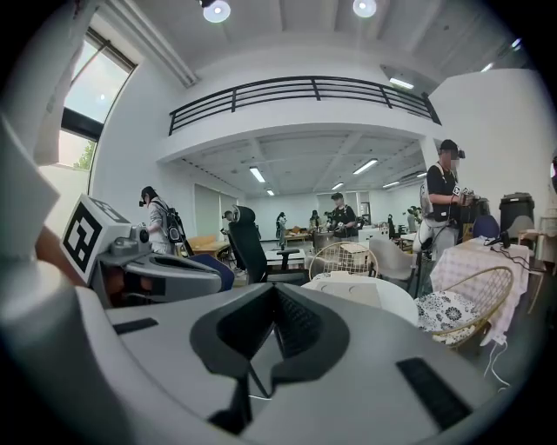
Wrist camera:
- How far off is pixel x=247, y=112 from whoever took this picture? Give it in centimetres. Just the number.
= 173.2
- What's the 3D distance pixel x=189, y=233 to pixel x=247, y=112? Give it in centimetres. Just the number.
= 305.8
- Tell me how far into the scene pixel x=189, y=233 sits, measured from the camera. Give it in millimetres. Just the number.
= 3057
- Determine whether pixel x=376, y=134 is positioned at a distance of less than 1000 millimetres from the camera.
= No
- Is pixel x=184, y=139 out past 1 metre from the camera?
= Yes
